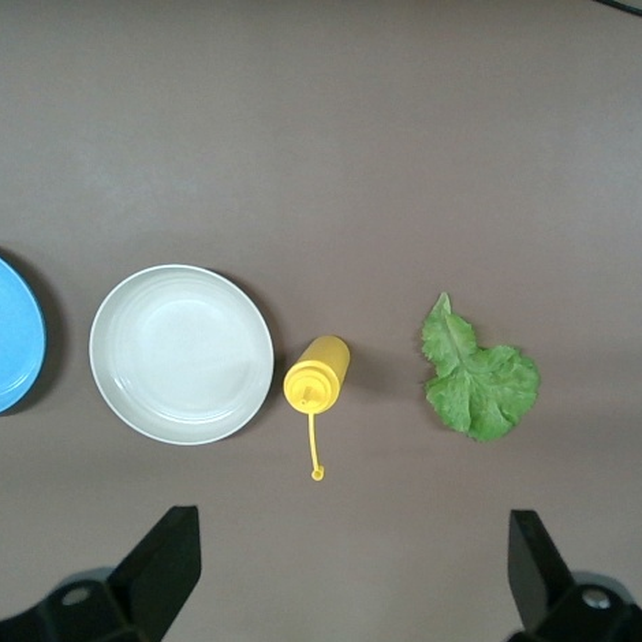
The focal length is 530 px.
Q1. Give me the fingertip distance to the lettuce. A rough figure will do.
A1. About 428 millimeters.

